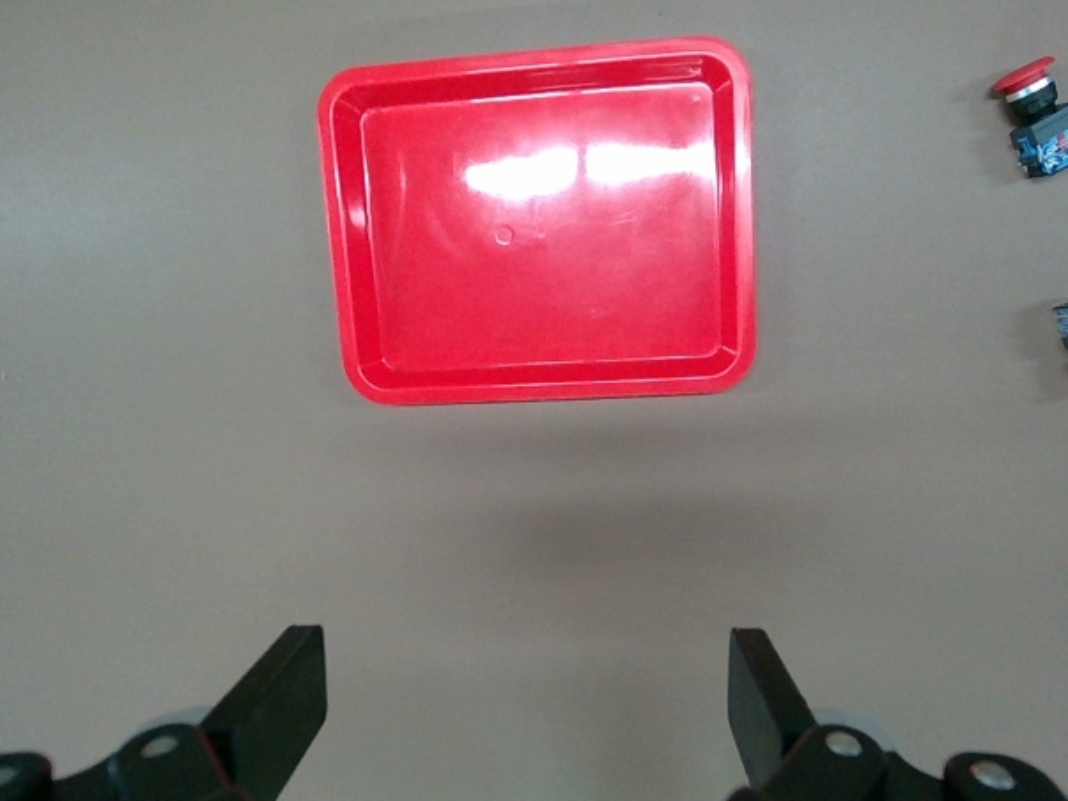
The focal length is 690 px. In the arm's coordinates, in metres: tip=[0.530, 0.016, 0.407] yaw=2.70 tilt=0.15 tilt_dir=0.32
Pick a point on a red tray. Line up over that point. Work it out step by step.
Red tray: at (541, 208)
Spot straight below the gripper: (613, 365)
Error right in the picture ≈ -0.058 m
Error up in the picture ≈ 0.127 m
Picture right, in the arm's axes = (cos(yaw), sin(yaw)) = (cos(2.70), sin(2.70)) = (-0.904, 0.427)
Picture up, in the arm's axes = (-sin(yaw), cos(yaw)) = (-0.427, -0.904)
Move = error right * picture right + error up * picture up = -0.058 * (-0.904, 0.427) + 0.127 * (-0.427, -0.904) = (-0.002, -0.140) m
Goal = tip + move = (0.530, 0.016) + (-0.002, -0.140) = (0.528, -0.124) m
Distance to move = sqrt((-0.002)^2 + (-0.140)^2) = 0.140 m
Lined up already (within 0.02 m)? 0.140 >= 0.02, so no
